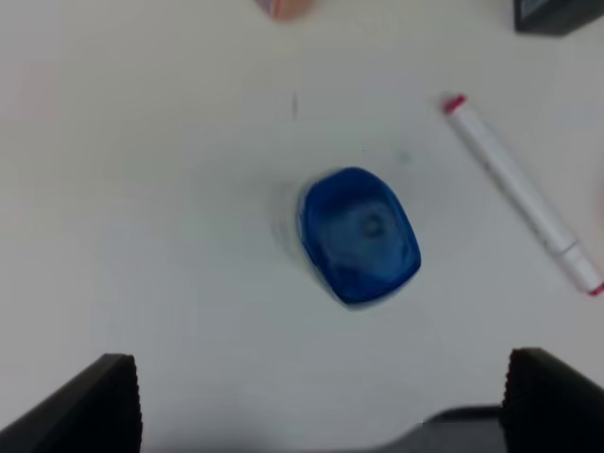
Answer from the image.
1. Give me the depth of the spot at x=159, y=94. Round it.
32 cm.
2. How far is the spot at x=313, y=359 located from the spot at x=53, y=103? Round it.
21 cm.
3. Determine the distance from the spot at x=230, y=430 to the spot at x=466, y=322. Round it.
16 cm.
4. How far into the scene is the spot at x=334, y=57, counting from the camera? Round it.
33 cm.
